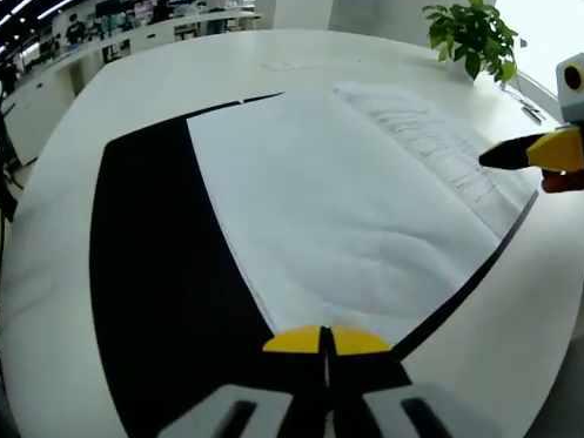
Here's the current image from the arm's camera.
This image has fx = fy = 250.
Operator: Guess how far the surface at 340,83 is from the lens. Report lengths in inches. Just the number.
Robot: 13.1
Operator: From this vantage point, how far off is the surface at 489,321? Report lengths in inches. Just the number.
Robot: 4.8
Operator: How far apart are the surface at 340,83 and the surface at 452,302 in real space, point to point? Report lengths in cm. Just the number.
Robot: 33.3
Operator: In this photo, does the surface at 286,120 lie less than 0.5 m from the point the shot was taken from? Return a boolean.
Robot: true
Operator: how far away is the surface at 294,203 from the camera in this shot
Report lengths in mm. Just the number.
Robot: 179
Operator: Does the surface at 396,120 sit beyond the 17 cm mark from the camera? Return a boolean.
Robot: true
